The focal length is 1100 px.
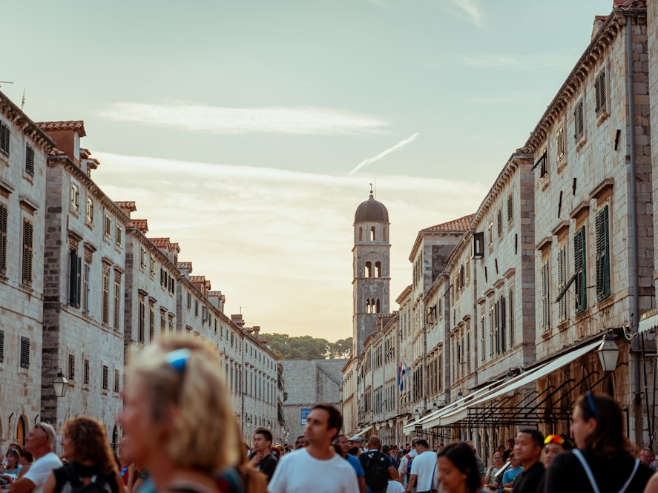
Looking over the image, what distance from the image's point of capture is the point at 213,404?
2.82 meters

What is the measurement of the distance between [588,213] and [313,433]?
54.0 feet

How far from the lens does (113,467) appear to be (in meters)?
7.08

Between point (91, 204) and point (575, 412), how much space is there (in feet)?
108

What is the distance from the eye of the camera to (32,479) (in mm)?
8010

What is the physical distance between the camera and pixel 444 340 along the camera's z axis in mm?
49571

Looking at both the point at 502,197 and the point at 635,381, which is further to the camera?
the point at 502,197

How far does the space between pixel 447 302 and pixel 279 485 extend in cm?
4250

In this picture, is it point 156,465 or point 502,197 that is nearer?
point 156,465

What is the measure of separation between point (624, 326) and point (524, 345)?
10.6m

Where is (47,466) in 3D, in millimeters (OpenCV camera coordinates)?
(-2069, 1621, 8111)

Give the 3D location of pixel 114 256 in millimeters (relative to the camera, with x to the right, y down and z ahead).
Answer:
(-7983, 359, 41035)

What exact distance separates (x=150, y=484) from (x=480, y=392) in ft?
87.6

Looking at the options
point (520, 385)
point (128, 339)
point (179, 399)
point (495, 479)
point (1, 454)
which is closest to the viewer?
point (179, 399)

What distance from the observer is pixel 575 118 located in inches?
957

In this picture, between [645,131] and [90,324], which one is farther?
[90,324]

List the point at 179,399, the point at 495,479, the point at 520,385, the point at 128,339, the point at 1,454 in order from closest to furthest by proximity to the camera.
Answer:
the point at 179,399, the point at 495,479, the point at 520,385, the point at 1,454, the point at 128,339

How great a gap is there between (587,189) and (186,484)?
69.3 feet

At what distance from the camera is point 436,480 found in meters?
16.1

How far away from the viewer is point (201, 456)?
9.18 feet

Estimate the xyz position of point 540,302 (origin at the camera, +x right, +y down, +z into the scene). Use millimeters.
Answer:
(5425, 1447, 28226)

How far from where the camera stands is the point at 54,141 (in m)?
35.2

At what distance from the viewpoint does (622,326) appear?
20.0m
